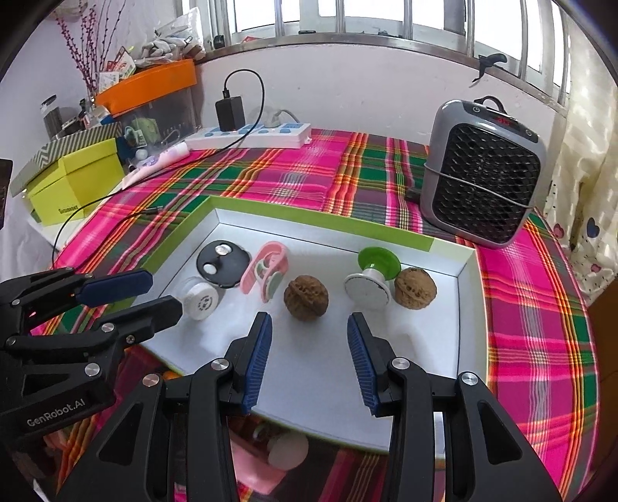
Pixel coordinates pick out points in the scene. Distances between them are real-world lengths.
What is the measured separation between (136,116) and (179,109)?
0.117 meters

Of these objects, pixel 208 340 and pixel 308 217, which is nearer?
pixel 208 340

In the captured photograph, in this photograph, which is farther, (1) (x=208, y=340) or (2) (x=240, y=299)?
(2) (x=240, y=299)

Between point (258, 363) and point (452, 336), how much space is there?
13.5 cm

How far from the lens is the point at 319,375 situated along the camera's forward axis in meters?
0.133

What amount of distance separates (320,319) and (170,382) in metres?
0.109

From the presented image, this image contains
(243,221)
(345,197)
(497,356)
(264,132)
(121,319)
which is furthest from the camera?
(264,132)

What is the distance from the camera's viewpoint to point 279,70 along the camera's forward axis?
1.350ft

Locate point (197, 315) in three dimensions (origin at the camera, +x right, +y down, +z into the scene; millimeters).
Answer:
(-78, 40, 152)

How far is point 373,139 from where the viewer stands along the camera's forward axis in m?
0.391

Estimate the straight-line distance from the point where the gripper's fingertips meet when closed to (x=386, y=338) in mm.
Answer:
57

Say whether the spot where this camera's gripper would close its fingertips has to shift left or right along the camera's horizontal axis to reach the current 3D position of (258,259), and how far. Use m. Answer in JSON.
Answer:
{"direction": "left", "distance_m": 0.038}

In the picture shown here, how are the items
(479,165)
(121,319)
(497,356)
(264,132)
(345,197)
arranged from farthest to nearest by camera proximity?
(264,132) → (345,197) → (479,165) → (497,356) → (121,319)

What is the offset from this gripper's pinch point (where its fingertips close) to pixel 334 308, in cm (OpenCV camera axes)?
(1.8, -0.1, 3.6)

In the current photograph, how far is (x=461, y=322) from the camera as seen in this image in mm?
144

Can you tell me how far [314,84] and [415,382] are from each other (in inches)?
21.76

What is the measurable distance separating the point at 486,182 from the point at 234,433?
10.24 inches

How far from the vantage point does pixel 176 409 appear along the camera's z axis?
0.062m

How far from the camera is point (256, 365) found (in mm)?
83

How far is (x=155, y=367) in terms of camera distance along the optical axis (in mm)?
133

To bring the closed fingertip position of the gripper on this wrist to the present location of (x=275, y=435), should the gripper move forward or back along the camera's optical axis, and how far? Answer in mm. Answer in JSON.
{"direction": "back", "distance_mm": 33}

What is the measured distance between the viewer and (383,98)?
0.400 metres

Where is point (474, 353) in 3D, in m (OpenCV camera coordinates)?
(0.103, 0.058, 0.111)

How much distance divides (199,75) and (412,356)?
28.44 inches

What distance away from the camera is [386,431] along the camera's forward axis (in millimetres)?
105

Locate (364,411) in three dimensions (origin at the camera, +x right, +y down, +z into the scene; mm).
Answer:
(33, 89, 116)

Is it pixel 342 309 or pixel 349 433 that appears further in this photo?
pixel 342 309
